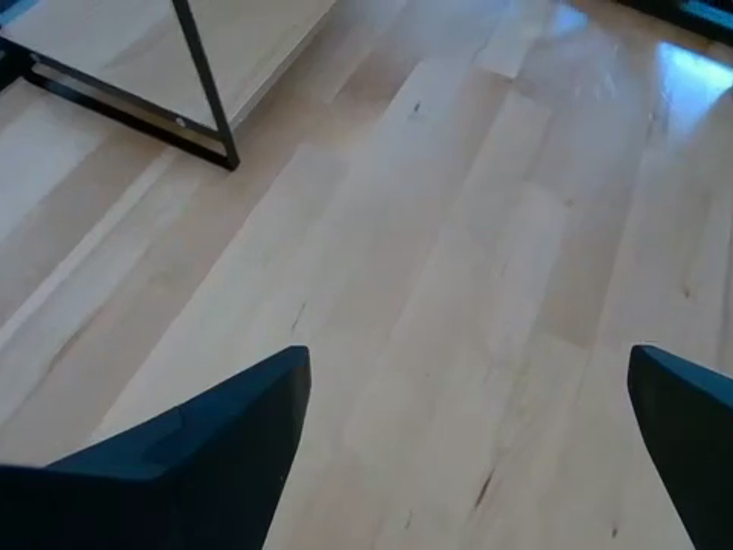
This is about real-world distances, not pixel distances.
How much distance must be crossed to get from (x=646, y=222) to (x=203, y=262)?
0.37 meters

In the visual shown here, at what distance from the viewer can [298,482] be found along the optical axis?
0.31m

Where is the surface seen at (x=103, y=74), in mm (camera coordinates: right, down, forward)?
(-199, -152, 396)

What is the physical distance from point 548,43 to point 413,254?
0.30m

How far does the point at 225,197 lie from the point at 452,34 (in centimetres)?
29.4

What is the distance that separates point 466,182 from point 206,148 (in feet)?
0.71

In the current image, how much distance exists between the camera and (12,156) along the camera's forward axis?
0.41 metres

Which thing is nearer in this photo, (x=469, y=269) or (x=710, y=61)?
(x=469, y=269)

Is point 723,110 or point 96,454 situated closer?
point 96,454

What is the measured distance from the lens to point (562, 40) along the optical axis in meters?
0.51

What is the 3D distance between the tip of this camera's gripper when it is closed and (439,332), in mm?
255

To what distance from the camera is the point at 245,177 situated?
415mm

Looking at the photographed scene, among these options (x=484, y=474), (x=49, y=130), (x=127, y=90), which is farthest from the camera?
(x=49, y=130)

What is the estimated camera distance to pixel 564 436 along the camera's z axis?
328mm

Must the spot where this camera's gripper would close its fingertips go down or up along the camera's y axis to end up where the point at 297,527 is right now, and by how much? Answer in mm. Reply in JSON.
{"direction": "down", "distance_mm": 133}

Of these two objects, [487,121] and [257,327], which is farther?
[487,121]

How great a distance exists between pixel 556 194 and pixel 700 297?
146 millimetres

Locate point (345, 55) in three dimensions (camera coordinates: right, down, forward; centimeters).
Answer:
(-1.9, -21.3, 48.6)

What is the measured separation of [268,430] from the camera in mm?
87

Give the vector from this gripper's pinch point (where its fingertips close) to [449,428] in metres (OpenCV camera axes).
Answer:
(0.035, 0.084, 0.222)

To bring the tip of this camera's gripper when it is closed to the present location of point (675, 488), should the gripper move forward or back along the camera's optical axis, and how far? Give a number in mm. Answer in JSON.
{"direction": "back", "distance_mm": 25}

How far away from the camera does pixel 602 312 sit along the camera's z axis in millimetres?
371

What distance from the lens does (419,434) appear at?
1.076 ft

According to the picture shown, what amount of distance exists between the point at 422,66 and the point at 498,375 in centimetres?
31.1

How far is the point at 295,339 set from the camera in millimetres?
355

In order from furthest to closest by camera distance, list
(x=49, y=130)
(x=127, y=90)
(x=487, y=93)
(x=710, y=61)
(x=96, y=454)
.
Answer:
(x=710, y=61) → (x=487, y=93) → (x=49, y=130) → (x=127, y=90) → (x=96, y=454)

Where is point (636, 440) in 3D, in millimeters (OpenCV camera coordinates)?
(190, 117, 328)
